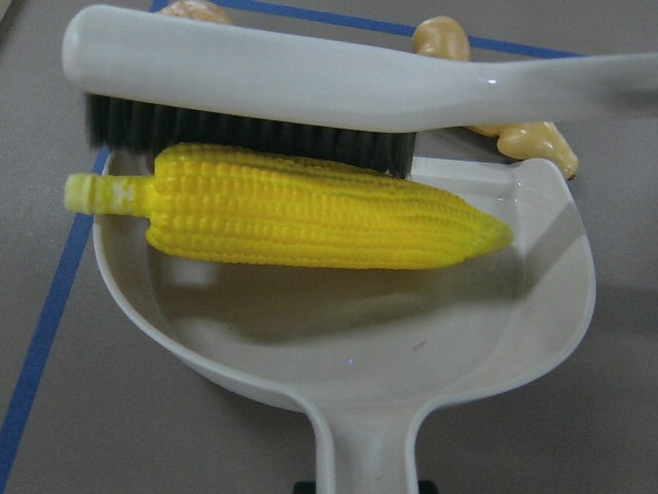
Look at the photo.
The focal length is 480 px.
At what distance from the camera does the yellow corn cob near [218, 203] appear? 17.8cm
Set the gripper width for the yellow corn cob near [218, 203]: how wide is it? 4.3cm
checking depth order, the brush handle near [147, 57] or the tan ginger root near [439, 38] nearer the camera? the brush handle
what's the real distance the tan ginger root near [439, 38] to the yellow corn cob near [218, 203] 19.9cm
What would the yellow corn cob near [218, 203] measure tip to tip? 20.6cm
